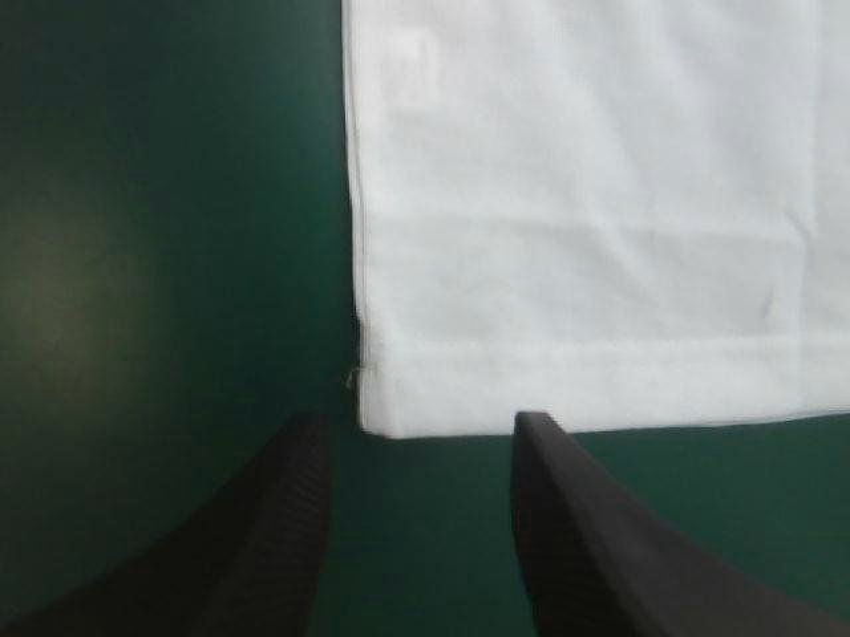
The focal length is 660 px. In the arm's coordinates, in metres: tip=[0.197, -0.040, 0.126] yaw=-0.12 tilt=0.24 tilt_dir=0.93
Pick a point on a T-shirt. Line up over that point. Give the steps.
T-shirt: at (585, 199)
Going straight down, the gripper lands at: (398, 370)
Error right in the picture ≈ 0.053 m
Error up in the picture ≈ 0.045 m
Picture right, in the arm's axes = (cos(yaw), sin(yaw)) = (cos(-0.12), sin(-0.12)) = (0.993, -0.120)
Picture up, in the arm's axes = (-sin(yaw), cos(yaw)) = (0.120, 0.993)
Move = error right × picture right + error up × picture up = 0.053 × (0.993, -0.120) + 0.045 × (0.120, 0.993) = (0.058, 0.038) m
Goal = tip + move = (0.197, -0.040) + (0.058, 0.038) = (0.255, -0.002) m
Length of the move = √(0.058² + 0.038²) = 0.069 m
Already lined up (within 0.02 m)? 0.069 ≥ 0.02, so no
